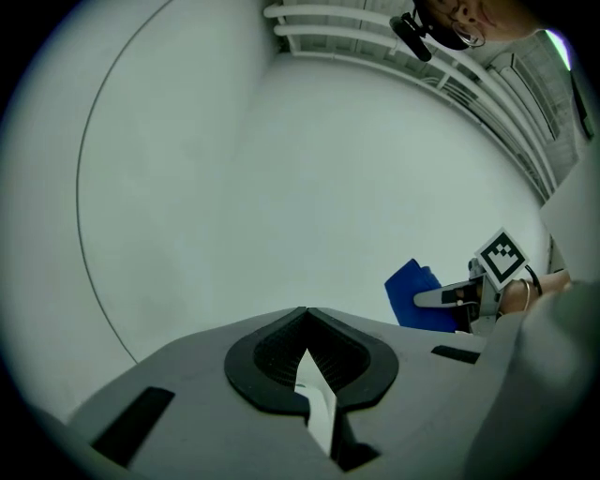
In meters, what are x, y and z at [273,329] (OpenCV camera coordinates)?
(-0.017, 0.052, 0.073)

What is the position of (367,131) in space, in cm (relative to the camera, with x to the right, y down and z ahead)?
(42.5, -70.7, 74.4)

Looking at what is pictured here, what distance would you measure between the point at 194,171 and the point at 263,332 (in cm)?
78.0

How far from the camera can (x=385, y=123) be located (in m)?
0.729

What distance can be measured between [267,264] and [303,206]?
400mm

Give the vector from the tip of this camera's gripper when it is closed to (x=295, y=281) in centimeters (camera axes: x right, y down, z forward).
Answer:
(-4.5, 19.8, 70.3)

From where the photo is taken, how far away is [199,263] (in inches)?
27.13

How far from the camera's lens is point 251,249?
81.8 cm

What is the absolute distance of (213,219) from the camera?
765 mm

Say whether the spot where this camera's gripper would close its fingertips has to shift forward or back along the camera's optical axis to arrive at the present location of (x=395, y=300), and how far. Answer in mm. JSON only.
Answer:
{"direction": "forward", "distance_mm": 135}

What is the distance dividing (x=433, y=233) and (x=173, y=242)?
1.466 meters

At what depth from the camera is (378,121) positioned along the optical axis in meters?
0.733

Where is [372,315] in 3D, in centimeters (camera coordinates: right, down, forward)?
(45.5, 49.2, 79.0)

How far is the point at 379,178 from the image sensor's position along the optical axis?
755 millimetres

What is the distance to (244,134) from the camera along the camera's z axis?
78.6 cm

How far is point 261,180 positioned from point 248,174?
0.093 m

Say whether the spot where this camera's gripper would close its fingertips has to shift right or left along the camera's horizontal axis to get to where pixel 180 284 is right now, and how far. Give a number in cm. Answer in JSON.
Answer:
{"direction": "left", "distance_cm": 61.0}

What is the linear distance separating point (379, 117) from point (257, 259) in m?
1.269

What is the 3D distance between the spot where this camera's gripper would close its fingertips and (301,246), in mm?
692

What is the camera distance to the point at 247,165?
79.6 centimetres

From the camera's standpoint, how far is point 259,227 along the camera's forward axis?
810mm

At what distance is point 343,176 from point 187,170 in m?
0.809
